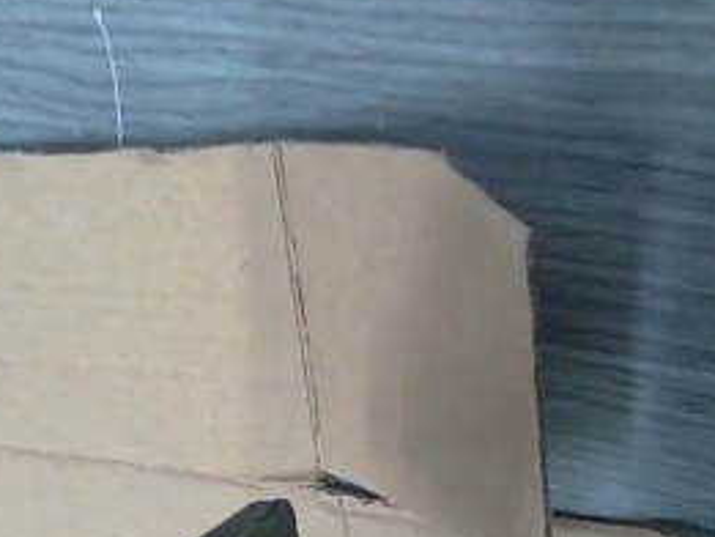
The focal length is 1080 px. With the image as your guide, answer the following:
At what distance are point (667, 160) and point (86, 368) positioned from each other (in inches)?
4.75

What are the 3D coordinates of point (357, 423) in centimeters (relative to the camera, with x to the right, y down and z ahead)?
(0.0, 2.6, 18.4)

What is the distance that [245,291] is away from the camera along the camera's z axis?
7.56 inches

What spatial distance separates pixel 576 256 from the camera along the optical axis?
0.520 ft

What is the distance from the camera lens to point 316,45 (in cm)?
17.7

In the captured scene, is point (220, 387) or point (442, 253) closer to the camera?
point (442, 253)

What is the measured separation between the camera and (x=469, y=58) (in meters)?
0.163

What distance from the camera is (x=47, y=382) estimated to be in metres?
0.221

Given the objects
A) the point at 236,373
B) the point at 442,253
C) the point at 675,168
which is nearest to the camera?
the point at 675,168

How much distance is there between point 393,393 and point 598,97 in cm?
5.9

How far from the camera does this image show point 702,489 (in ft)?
0.502

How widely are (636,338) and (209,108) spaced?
82 millimetres

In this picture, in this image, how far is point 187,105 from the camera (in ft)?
0.630

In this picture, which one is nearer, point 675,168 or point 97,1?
point 675,168

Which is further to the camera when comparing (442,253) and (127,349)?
(127,349)

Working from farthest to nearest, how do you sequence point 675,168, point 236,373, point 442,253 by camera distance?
1. point 236,373
2. point 442,253
3. point 675,168

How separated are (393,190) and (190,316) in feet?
0.159

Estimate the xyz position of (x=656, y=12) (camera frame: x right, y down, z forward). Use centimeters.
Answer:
(4.1, -3.5, 14.7)

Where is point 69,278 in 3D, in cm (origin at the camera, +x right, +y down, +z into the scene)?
(-5.3, 0.2, 21.3)

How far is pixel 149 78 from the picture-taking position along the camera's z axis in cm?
19.6

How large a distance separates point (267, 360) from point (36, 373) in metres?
0.056

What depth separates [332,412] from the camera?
7.33 inches

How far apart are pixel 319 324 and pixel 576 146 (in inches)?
2.16
